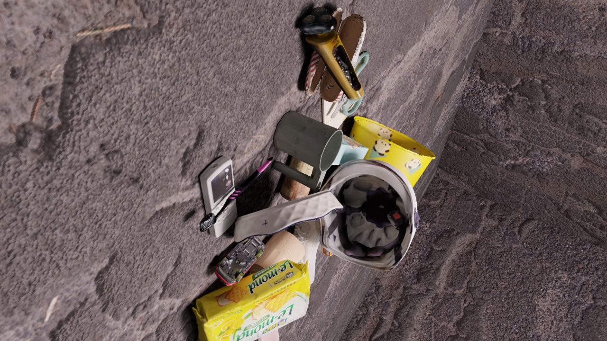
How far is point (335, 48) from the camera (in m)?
0.749
